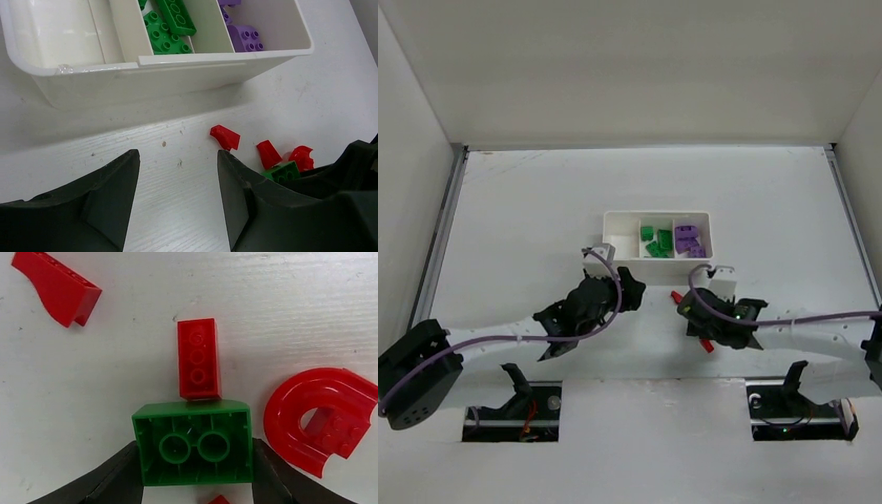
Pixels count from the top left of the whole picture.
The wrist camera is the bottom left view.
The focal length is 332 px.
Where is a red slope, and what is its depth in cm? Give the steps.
Position in the image: (56, 284)
Edges: (41, 300), (64, 265)
Apparent size = √((64 - 41)² + (300 - 265)²) = 42 px
Real size ≈ 1.8 cm
Distance = focal length · real size / apparent size = 332 · 1.8 / 42 = 14.2 cm
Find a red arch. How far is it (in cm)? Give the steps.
Position in the image: (316, 420)
Edges: (278, 388), (360, 440)
Apparent size = √((360 - 278)² + (440 - 388)²) = 97 px
Real size ≈ 4.0 cm
Distance = focal length · real size / apparent size = 332 · 4.0 / 97 = 13.7 cm
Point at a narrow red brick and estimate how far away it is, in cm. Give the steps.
Position in the image: (198, 358)
Edges: (197, 319), (200, 398)
Apparent size = √((200 - 197)² + (398 - 319)²) = 79 px
Real size ≈ 3.3 cm
Distance = focal length · real size / apparent size = 332 · 3.3 / 79 = 13.9 cm
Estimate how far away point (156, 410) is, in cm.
13.7
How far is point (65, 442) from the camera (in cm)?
16.9
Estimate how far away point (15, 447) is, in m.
0.17
